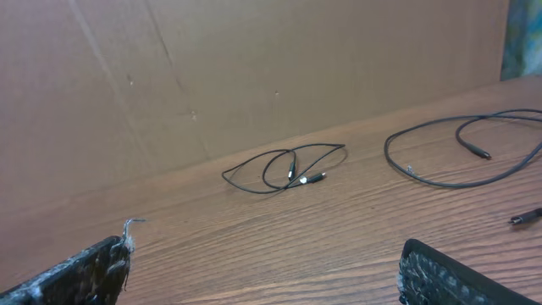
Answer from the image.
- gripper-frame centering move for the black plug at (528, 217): 267 millimetres right, 108 millimetres down
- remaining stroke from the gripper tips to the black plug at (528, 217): 158 millimetres
